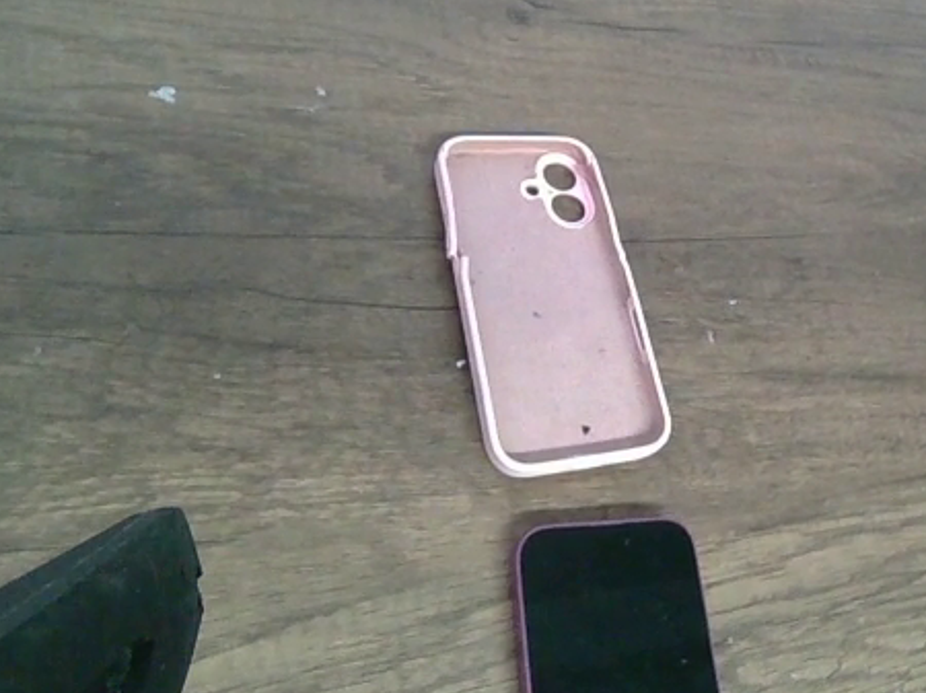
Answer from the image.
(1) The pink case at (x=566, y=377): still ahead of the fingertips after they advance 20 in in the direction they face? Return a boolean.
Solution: False
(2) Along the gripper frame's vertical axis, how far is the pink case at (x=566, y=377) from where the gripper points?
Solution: Down by 4.3 in
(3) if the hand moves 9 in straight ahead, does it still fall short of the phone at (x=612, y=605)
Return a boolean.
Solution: False
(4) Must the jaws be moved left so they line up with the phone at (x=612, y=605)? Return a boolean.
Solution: False
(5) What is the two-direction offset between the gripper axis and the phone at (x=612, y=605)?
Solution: Right by 0.6 in, down by 6.3 in
